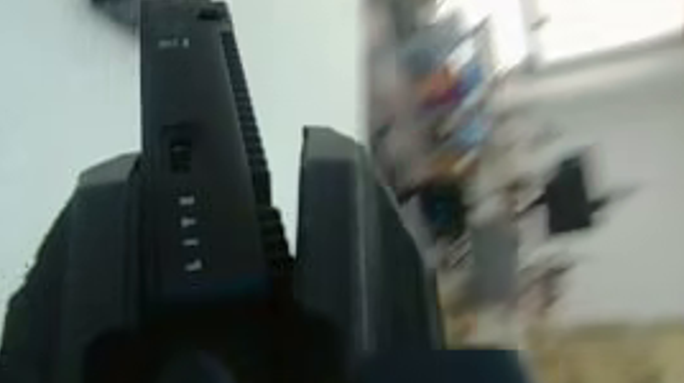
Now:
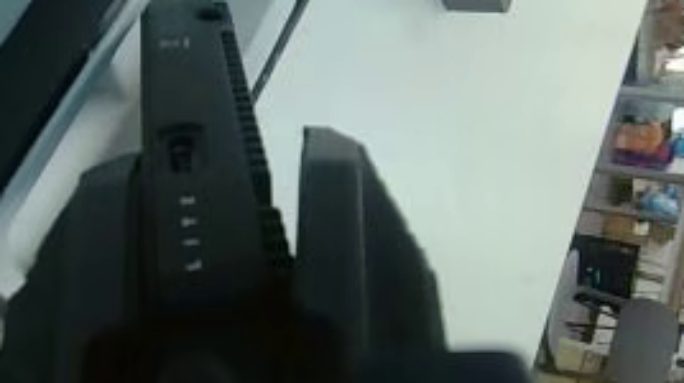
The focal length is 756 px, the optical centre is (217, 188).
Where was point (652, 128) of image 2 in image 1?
[437, 74]
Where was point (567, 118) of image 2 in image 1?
[319, 92]
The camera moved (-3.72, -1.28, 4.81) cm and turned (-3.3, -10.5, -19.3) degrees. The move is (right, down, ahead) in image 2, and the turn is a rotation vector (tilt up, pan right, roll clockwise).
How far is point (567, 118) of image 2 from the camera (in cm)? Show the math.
Match in image 1: (319, 92)
Lens distortion: small
Without the rotation = (319, 92) rotated by (3.3, 10.5, 19.3) degrees = (500, 108)
Shift in x = 500 - 567 = -67 px
Pixels from centre = 500 - 217 = 283 px
Depth = (focal length * move right - pixels from centre * move ahead) / shift = (756 * (-3.72) - 283 * 4.81) / (-67) = (-2812.32 - 1361.23) / (-67) = -4173.55 / (-67) = 62.3 cm
